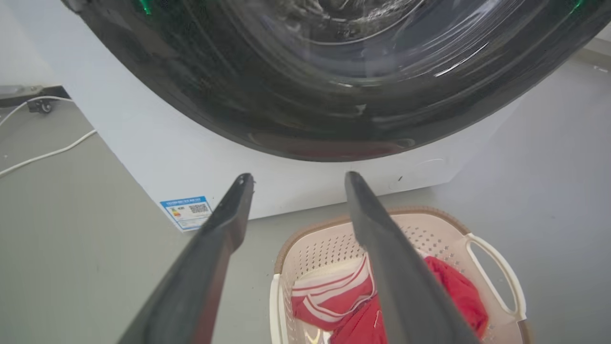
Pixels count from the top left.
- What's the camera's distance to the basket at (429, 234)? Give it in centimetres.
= 40.1
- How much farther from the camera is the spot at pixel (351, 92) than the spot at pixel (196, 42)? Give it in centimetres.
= 8.2
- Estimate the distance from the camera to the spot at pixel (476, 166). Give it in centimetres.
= 64.1
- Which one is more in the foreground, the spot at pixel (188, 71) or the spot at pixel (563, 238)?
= spot at pixel (188, 71)
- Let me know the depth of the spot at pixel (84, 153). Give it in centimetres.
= 64.6
